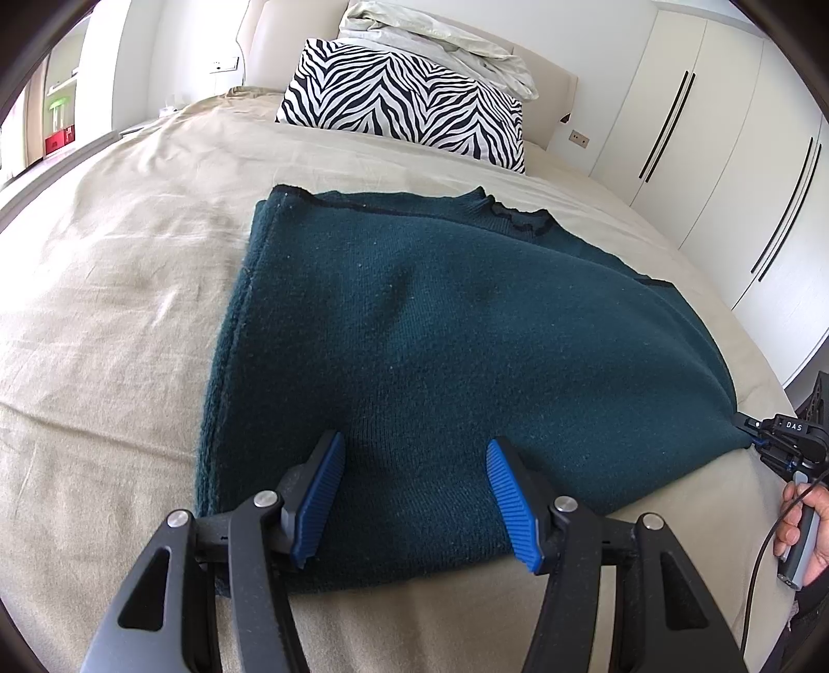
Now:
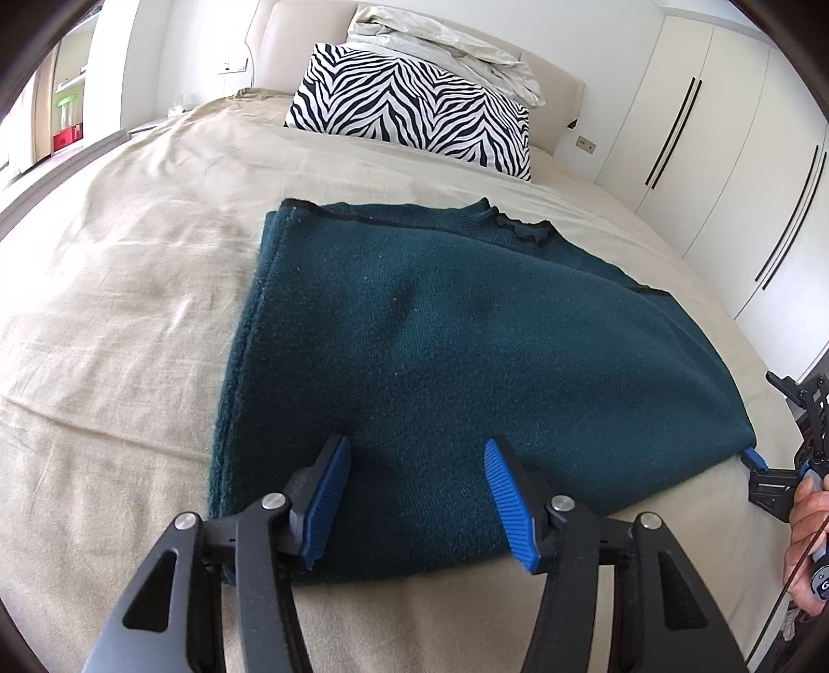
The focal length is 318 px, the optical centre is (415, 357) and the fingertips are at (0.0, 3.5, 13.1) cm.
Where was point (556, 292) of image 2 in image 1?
[558, 279]
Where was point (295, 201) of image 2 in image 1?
[286, 187]
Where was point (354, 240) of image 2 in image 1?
[347, 228]
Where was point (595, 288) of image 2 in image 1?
[597, 275]
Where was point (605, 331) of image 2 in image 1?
[610, 317]
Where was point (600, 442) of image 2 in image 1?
[609, 432]
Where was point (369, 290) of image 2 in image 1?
[363, 278]
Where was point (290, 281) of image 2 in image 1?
[279, 270]
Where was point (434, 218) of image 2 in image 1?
[429, 206]
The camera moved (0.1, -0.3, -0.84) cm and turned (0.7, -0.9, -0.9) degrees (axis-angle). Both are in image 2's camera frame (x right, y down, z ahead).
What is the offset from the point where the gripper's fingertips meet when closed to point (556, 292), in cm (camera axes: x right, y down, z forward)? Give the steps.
In image 1: (558, 279)
Lens distortion: small
With the camera's turn undone = (558, 279) rotated by (-0.7, 0.9, 0.9) degrees = (565, 285)
Shift in x = 565 - 556 = 9 px, too small to triangulate
Estimated depth: about 21.1 cm
Right of the camera: about 10.2 cm
Down from the camera: about -4.7 cm
From the fingertips = (right, down, depth) - fingertips = (10.2, -4.7, 21.1) - (0.0, 3.5, 13.1) = (10.2, -8.2, 8.0) cm
Would the fingertips close on that exact spot? no
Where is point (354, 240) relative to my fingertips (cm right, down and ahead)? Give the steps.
In image 1: (347, 228)
Lens distortion: small
With the camera's turn undone = (347, 228) rotated by (-0.7, 0.9, 0.9) degrees = (355, 232)
Shift in y = 232 - 240 = -8 px, too small to triangulate
Estimated depth: about 19.6 cm
Right of the camera: about -4.0 cm
Down from the camera: about -7.7 cm
From the fingertips = (right, down, depth) - fingertips = (-4.0, -7.7, 19.6) - (0.0, 3.5, 13.1) = (-4.0, -11.2, 6.5) cm
Would the fingertips close on that exact spot? no
